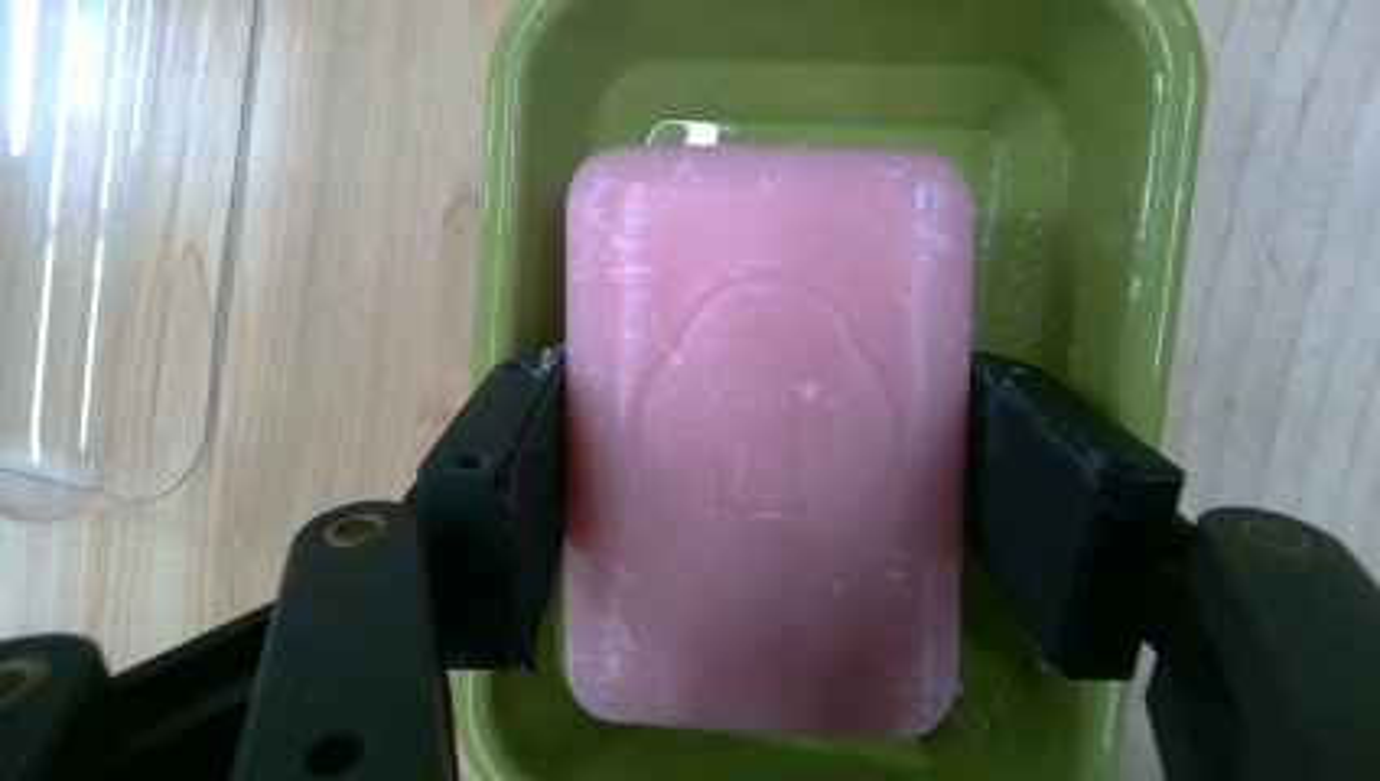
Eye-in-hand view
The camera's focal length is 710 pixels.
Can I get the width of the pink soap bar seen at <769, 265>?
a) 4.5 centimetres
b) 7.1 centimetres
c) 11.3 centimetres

a)

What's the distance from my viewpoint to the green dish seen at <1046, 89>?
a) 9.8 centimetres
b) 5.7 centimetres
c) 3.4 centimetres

a)

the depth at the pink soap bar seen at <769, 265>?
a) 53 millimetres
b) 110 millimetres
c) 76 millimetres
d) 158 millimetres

c)

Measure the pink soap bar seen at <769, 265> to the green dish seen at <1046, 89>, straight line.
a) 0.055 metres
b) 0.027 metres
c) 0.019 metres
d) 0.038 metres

a)

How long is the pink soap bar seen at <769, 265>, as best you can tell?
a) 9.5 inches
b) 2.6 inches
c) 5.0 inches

b)

